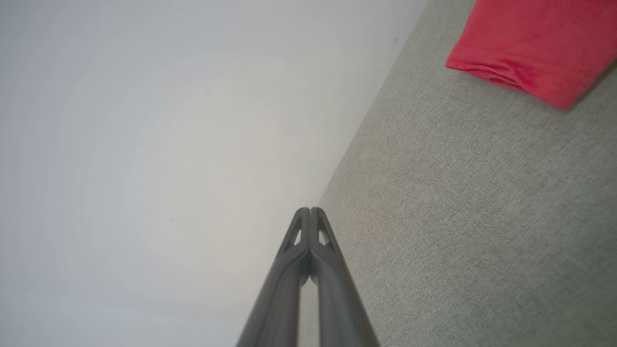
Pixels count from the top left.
Where in the image do you see the garment, and how far from the camera (in cm)?
530,48, 13.2 cm
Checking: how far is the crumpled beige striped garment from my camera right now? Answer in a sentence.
The camera can't see the crumpled beige striped garment from here.
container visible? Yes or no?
No
camera-to-surface at 91,44 minus camera-to-surface at 496,286? Tell me briefly.
Approximately 26.3 cm.
